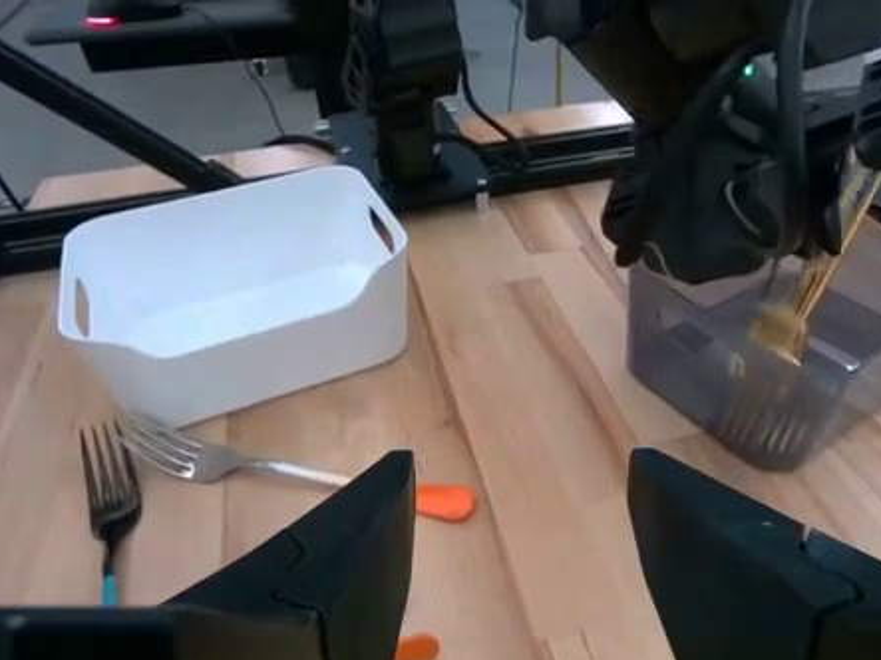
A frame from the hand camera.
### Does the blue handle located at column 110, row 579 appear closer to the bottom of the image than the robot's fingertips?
yes

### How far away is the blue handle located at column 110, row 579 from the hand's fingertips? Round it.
0.28 metres

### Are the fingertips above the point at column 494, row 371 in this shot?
no

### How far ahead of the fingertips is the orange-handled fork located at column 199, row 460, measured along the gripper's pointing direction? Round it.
0.23 metres

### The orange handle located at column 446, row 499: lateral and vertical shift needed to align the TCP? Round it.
left: 0.02 metres / down: 0.13 metres

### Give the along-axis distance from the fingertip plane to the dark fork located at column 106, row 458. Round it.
0.23 metres

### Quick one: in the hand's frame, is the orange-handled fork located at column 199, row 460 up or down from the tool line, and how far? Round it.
down: 0.13 metres

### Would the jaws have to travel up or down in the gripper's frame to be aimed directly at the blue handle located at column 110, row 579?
down

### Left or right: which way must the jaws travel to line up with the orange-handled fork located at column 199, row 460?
left

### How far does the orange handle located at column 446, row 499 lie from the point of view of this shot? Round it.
0.34 metres

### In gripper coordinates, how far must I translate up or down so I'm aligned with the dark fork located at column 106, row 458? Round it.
down: 0.13 metres

